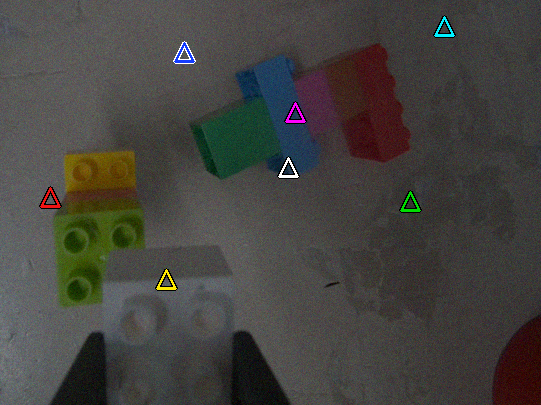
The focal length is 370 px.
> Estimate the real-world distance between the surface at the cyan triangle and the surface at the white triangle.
164 millimeters
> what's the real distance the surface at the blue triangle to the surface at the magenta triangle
75 millimeters
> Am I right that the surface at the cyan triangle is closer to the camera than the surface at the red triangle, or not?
no
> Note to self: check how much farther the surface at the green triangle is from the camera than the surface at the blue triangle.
92 millimeters
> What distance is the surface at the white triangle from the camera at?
224 millimeters
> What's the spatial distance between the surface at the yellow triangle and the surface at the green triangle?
253 millimeters
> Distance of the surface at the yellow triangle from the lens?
84 millimeters
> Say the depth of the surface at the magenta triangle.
219 millimeters
